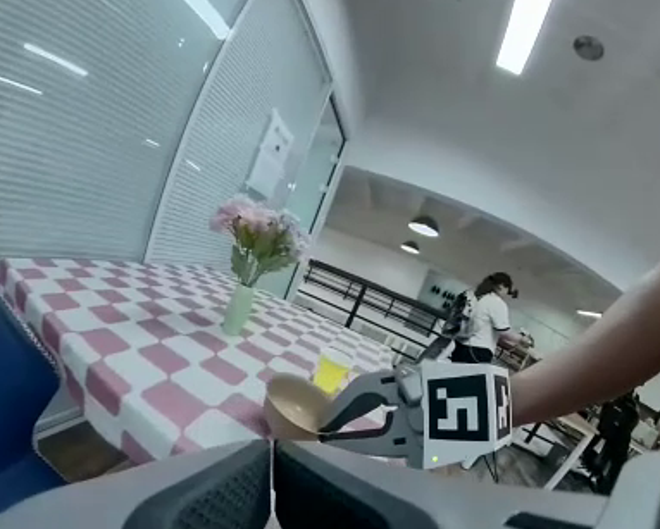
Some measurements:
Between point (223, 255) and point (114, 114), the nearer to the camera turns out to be point (114, 114).
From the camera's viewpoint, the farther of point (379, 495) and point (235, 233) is point (235, 233).
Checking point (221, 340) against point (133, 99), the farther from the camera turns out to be point (133, 99).
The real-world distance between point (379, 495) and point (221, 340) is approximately 55.9 centimetres.
